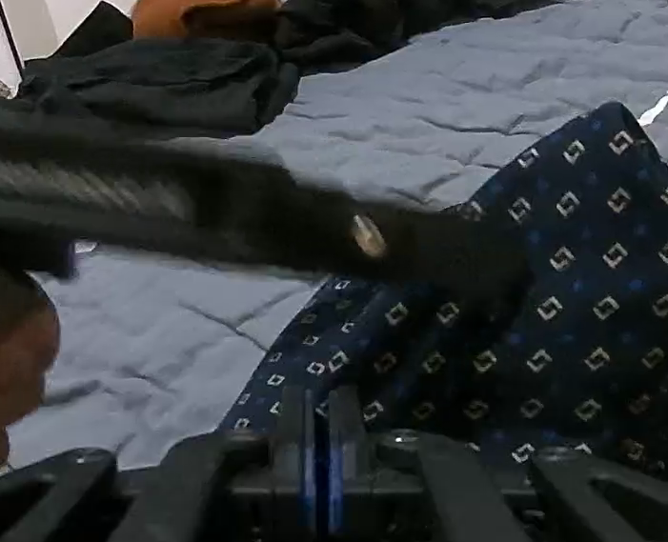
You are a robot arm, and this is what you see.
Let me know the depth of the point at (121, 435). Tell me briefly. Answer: The range from the camera to the point at (121, 435) is 34.8 centimeters.
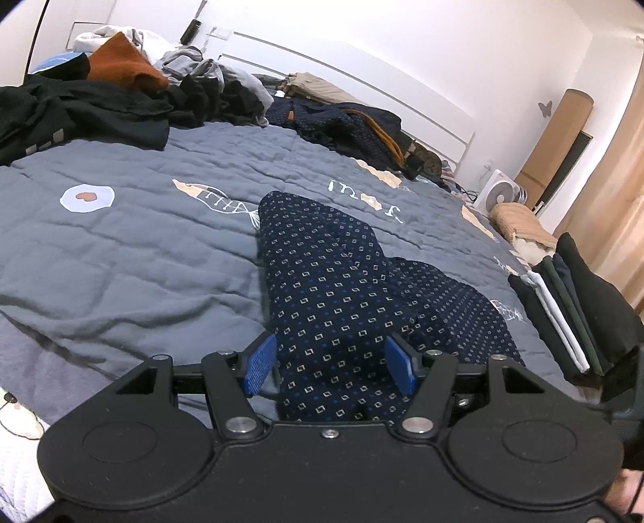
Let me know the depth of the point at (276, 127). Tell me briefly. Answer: The range from the camera to the point at (276, 127) is 85.2 centimeters.
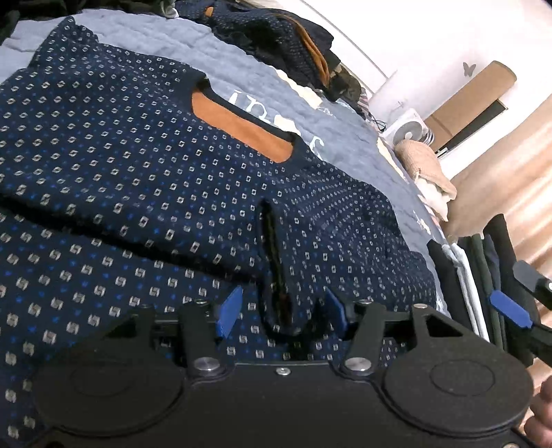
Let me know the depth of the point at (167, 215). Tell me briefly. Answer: The range from the camera to the point at (167, 215) is 13.3 centimeters.
